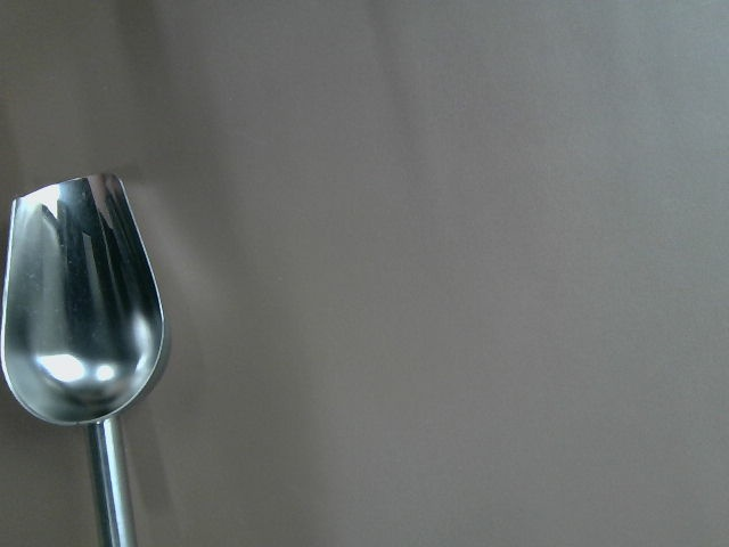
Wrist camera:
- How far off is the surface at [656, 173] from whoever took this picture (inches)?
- 12.4 in
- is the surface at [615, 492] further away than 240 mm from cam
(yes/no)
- yes
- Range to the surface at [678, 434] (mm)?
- 322 mm
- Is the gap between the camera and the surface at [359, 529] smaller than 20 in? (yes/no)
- yes
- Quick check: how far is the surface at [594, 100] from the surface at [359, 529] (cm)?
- 30.2 cm
